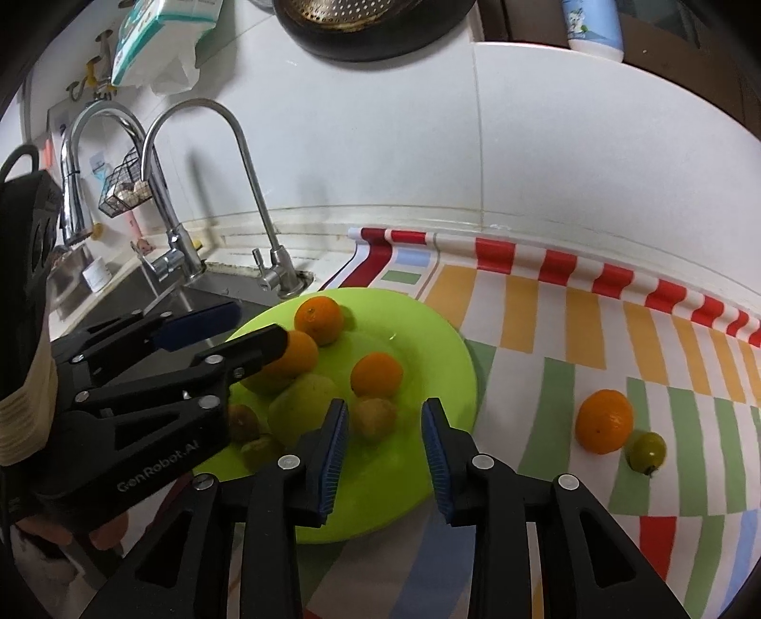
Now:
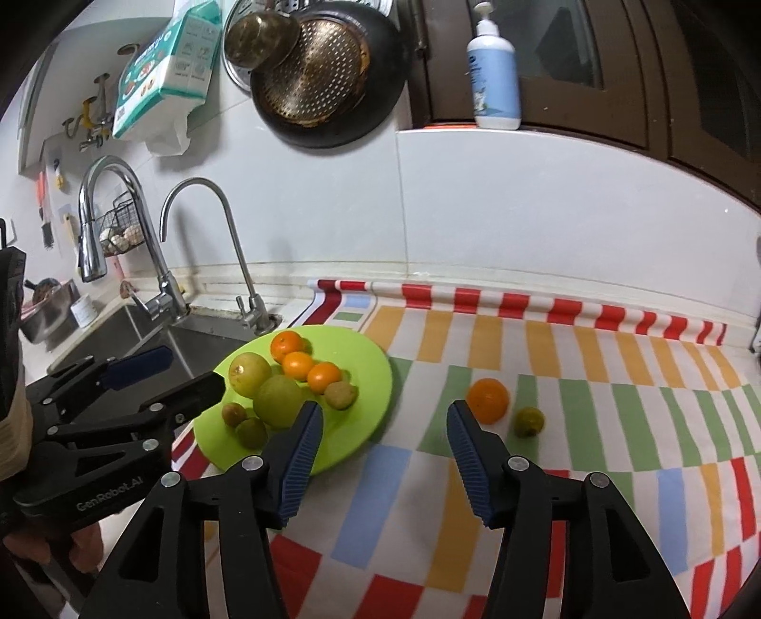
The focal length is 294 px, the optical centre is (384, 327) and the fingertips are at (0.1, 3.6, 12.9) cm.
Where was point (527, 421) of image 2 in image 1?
[648, 454]
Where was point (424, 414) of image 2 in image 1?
[520, 428]
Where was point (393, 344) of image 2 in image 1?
[467, 320]
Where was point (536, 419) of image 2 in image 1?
[658, 451]
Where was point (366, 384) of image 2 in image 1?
[438, 377]
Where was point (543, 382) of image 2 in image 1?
[652, 390]
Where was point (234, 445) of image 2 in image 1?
[239, 469]
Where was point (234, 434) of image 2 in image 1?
[240, 455]
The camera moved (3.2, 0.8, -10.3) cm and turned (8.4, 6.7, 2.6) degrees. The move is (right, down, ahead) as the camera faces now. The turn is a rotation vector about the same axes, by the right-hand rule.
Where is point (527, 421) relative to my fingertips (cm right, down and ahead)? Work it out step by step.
Match in image 1: (648, 454)
Lens distortion: too large to triangulate
Depth by eye ≈ 22.0 cm
Right of the camera ≈ 12.2 cm
Down from the camera ≈ 8.0 cm
Offset = (right, down, depth) - fingertips = (12.2, 8.0, 22.0) - (0.1, 3.6, 12.9) = (12.1, 4.4, 9.1) cm
Between the fingers? no
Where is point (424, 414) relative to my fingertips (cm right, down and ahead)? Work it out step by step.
Match in image 1: (520, 428)
Lens distortion: too large to triangulate
Depth by eye ≈ 26.7 cm
Right of the camera ≈ 3.7 cm
Down from the camera ≈ 8.2 cm
Offset = (right, down, depth) - fingertips = (3.7, 8.2, 26.7) - (0.1, 3.6, 12.9) = (3.6, 4.6, 13.8) cm
Between the fingers? no
